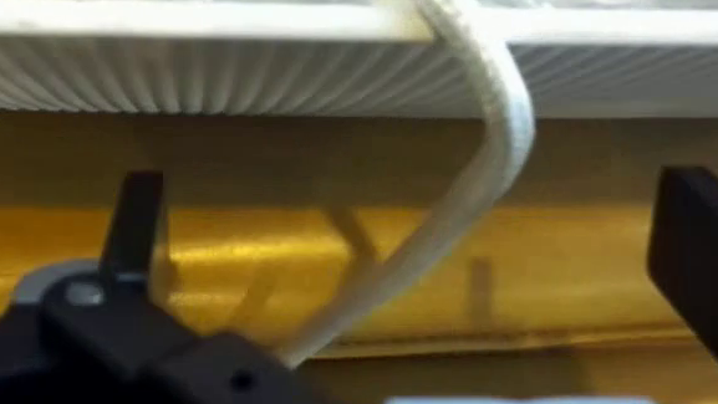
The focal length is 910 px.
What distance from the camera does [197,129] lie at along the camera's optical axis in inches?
11.59

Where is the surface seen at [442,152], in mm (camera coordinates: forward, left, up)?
(310, -27, 17)

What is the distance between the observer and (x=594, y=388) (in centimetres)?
32.4

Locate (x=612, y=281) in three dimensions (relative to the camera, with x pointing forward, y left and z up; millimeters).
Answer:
(319, -83, -25)

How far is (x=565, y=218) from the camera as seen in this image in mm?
316

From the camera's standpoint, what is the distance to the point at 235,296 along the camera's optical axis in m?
0.296

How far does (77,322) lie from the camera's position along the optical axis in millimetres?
109

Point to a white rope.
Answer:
(508, 112)

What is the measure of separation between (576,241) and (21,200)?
0.597ft

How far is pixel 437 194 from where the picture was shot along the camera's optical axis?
310 millimetres

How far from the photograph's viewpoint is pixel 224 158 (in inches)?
11.65

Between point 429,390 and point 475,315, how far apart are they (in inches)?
1.16

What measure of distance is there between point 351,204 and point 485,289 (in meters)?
0.052

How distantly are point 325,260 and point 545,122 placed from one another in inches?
3.50

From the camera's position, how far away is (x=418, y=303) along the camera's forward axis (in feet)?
1.012
